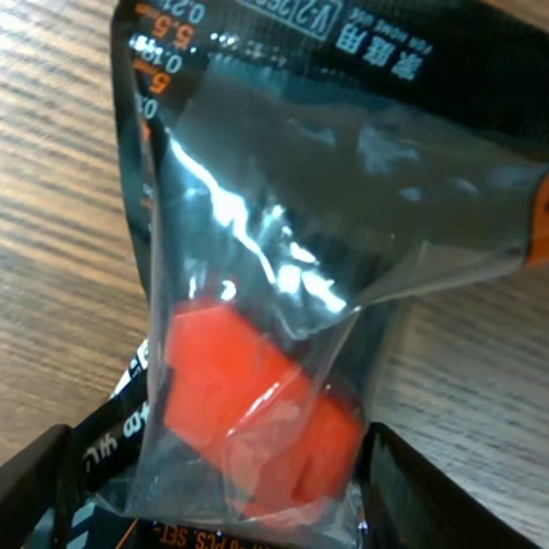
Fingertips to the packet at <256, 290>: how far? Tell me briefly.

From the end effector fingertips to the packet at <256, 290> it is 3.8 centimeters.

